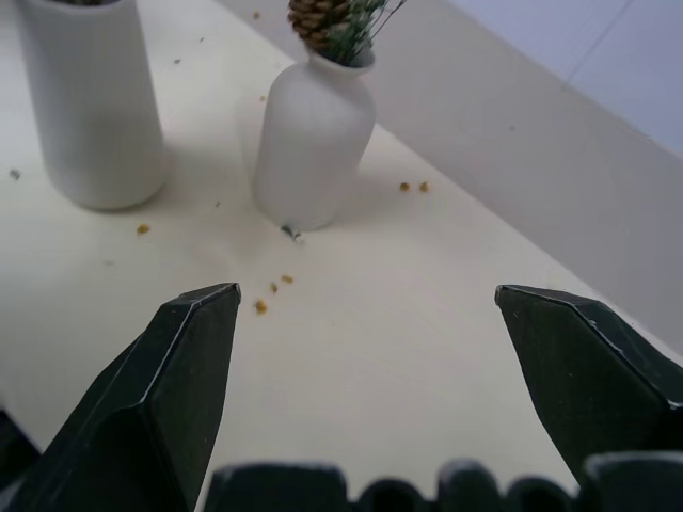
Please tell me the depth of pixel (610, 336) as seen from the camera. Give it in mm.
67 millimeters, roughly.
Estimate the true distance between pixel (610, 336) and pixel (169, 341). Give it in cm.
Looks like 7 centimeters.
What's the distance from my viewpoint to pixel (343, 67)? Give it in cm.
Its depth is about 25 centimeters.
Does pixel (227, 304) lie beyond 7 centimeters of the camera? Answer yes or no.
Yes.
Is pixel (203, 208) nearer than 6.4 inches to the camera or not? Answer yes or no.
No.
